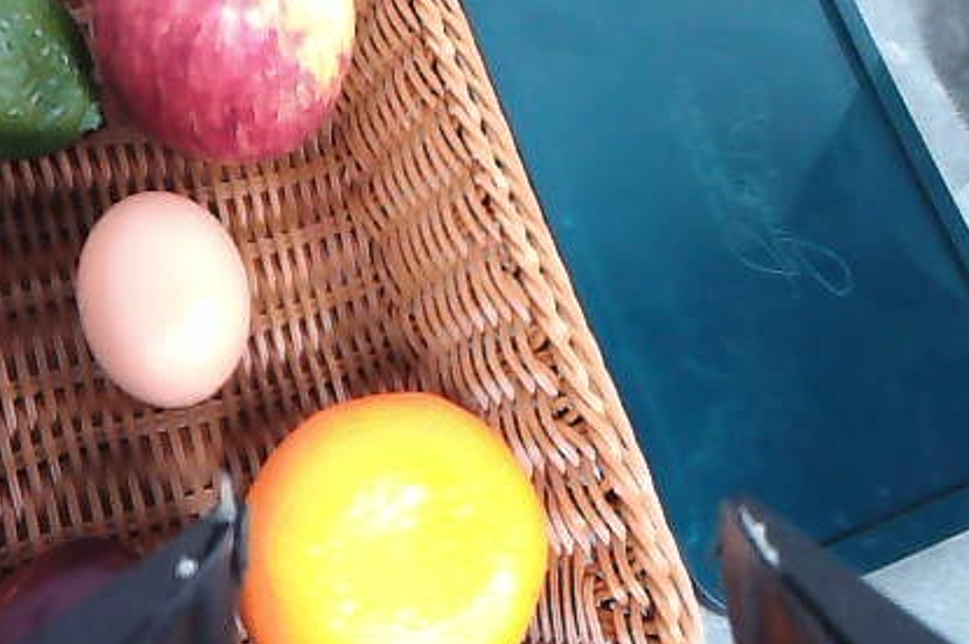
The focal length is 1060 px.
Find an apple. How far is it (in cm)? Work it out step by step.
Pixel: (222, 5)
Edges: (94, 21), (353, 21)
Size in pixels = 353 - 94 = 259 px
True size ≈ 6.8 cm
Distance = focal length · true size / size in pixels = 1060 · 6.8 / 259 = 27.8 cm
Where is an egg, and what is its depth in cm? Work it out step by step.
Pixel: (162, 274)
Edges: (162, 192), (162, 407)
Size in pixels = 407 - 192 = 215 px
True size ≈ 5.7 cm
Distance = focal length · true size / size in pixels = 1060 · 5.7 / 215 = 28.1 cm
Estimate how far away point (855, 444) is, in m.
0.367
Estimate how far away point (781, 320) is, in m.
0.376
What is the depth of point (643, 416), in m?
0.349
